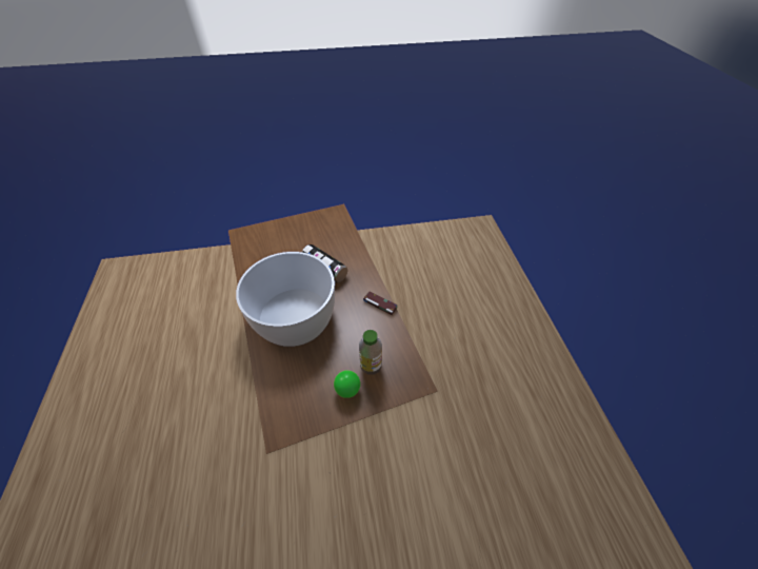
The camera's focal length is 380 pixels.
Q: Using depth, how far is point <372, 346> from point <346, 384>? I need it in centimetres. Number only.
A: 9
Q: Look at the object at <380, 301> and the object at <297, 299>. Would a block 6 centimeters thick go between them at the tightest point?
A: Yes.
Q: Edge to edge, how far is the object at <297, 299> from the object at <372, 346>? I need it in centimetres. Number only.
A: 10
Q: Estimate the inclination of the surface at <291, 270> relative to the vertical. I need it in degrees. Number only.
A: 9
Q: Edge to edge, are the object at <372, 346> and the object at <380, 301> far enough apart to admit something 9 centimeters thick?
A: Yes.
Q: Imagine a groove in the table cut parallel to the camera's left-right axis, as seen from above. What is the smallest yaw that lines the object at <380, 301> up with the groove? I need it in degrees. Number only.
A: 32
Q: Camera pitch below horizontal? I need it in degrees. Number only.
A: 50
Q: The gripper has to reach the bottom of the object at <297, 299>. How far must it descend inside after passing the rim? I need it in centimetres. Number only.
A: 11
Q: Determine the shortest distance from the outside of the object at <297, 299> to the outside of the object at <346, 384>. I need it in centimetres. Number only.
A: 11
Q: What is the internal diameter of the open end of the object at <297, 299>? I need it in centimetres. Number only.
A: 21
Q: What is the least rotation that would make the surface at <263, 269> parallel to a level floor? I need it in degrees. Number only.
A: 87
